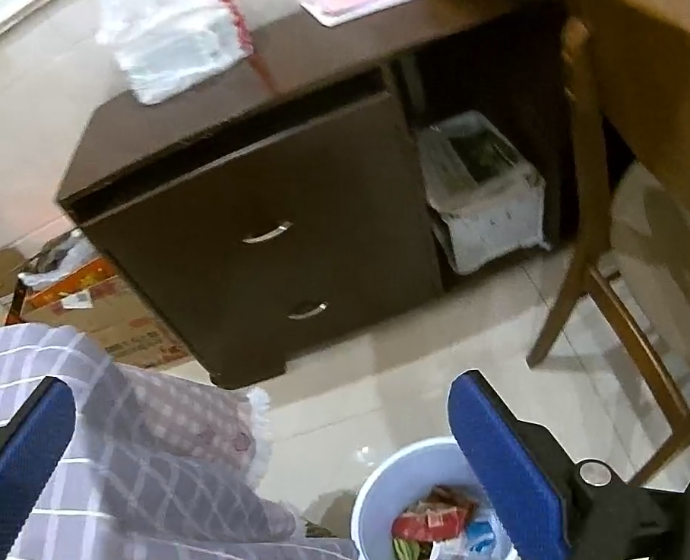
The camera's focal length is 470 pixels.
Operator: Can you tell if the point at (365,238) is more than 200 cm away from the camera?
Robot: no
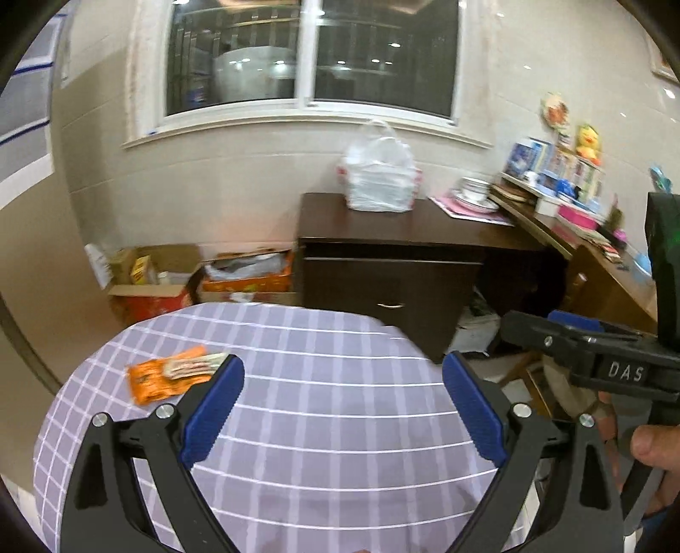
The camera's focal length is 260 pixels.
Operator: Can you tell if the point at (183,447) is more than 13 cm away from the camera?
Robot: no
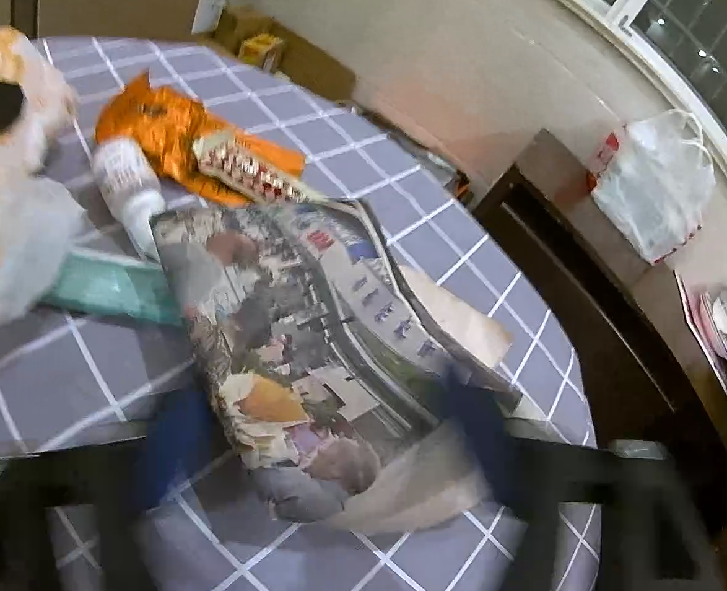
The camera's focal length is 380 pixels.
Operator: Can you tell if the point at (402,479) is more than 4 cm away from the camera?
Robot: yes
